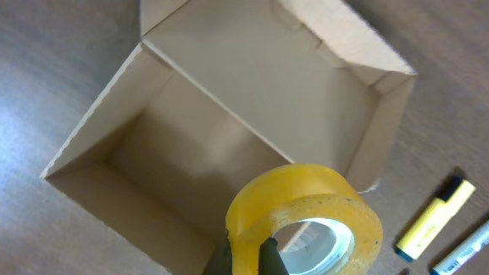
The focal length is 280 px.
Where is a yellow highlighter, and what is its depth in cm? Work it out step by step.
Position in the image: (445, 206)
Endpoints: (401, 256), (467, 180)
Span in pixels = √((467 − 401)² + (256 − 180)²) = 101 px
True span ≈ 11.5 cm
Distance from the camera = focal length × true span ÷ span in pixels = 280 × 11.5 ÷ 101 = 31.9 cm
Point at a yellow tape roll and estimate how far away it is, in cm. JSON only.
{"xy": [299, 192], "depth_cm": 8.8}
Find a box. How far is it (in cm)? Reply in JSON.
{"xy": [258, 85], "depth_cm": 22.9}
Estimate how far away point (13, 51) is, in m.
0.294
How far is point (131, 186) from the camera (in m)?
0.307
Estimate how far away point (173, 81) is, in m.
0.304
